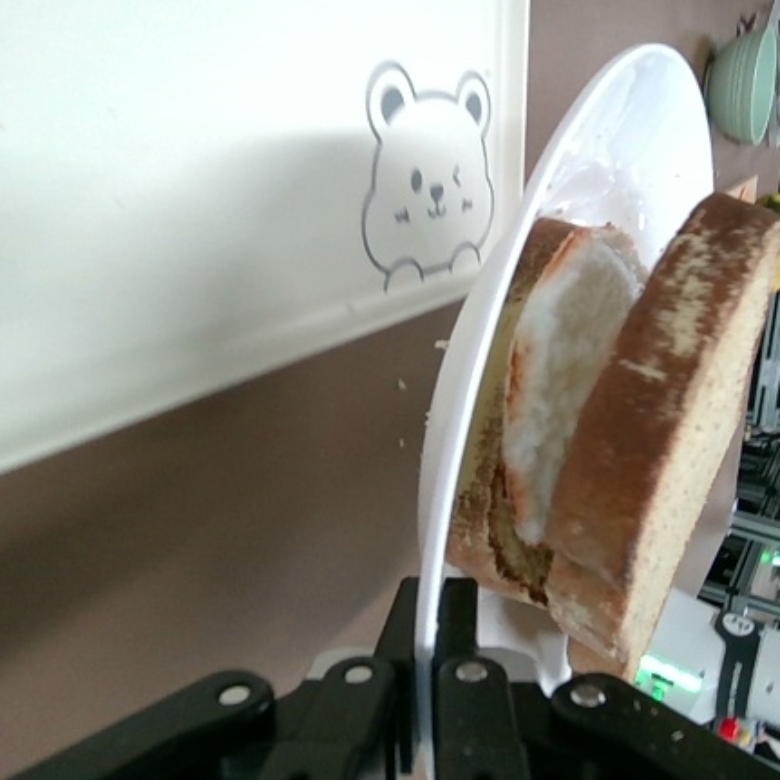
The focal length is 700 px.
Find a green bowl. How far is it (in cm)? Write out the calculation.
Location: (744, 73)
Opposite edges: (736, 138), (745, 36)
Apparent size = √((745 − 736)² + (138 − 36)²) = 102 px
True size ≈ 10.3 cm
Depth = focal length × true size ÷ apparent size = 700 × 10.3 ÷ 102 = 70.7 cm
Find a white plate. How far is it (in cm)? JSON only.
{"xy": [627, 160], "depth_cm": 21.6}
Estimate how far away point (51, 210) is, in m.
0.190
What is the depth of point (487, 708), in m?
0.106
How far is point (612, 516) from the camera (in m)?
0.137
